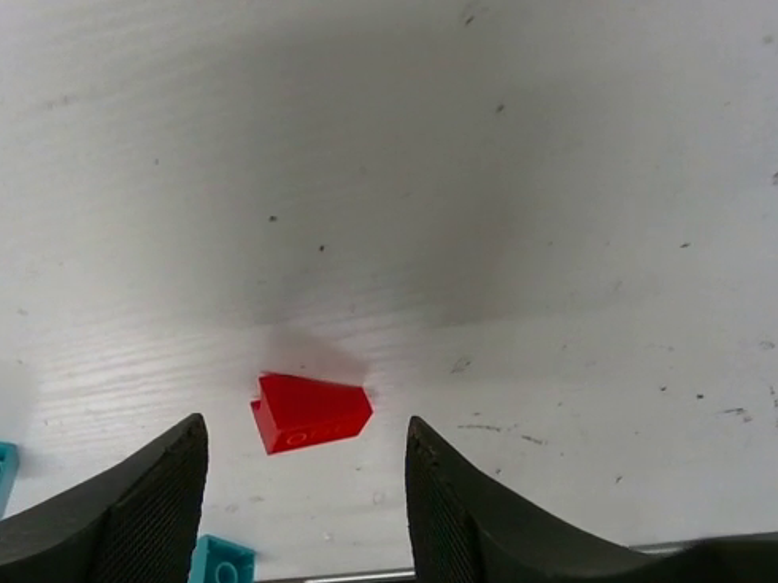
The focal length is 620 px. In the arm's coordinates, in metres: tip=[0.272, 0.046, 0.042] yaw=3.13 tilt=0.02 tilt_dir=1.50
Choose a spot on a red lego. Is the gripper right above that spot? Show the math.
Red lego: pixel (300, 412)
Going straight down, the gripper lands at: (308, 321)
Gap right in the image ≈ -0.003 m
Gap up in the image ≈ -0.029 m
Image right, in the arm's axes = (cos(yaw), sin(yaw)) = (cos(3.13), sin(3.13)) = (-1.000, 0.012)
Image up, in the arm's axes = (-sin(yaw), cos(yaw)) = (-0.012, -1.000)
Move = gap right * image right + gap up * image up = -0.003 * (-1.000, 0.012) + (-0.029) * (-0.012, -1.000) = (0.003, 0.029) m
Target = tip + move = (0.272, 0.046) + (0.003, 0.029) = (0.275, 0.075) m
Length of the move = sqrt(0.003^2 + 0.029^2) = 0.029 m
Lined up (within 0.02 m)? 0.029 >= 0.02, so no
